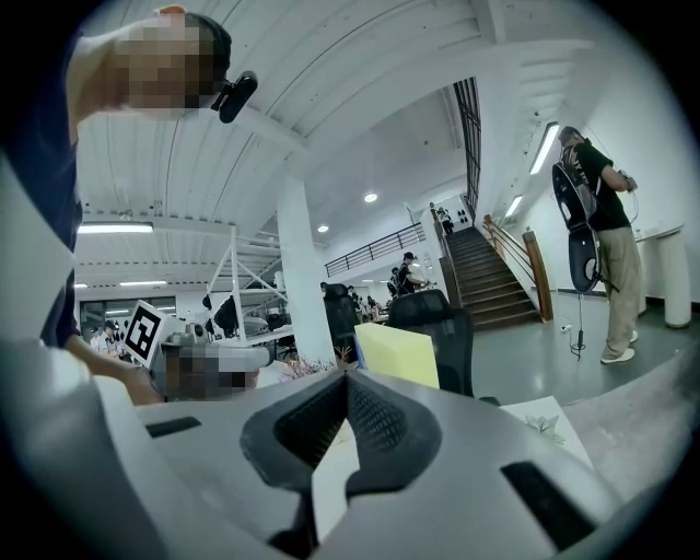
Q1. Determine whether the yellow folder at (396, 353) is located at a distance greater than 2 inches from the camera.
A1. yes

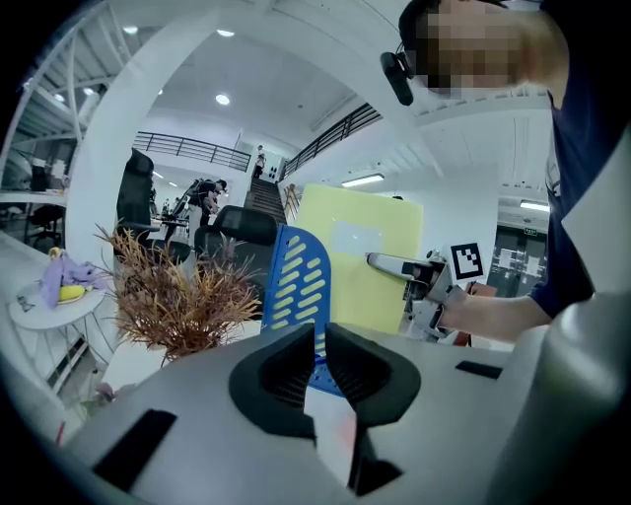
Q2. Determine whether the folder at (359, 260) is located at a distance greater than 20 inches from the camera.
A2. no

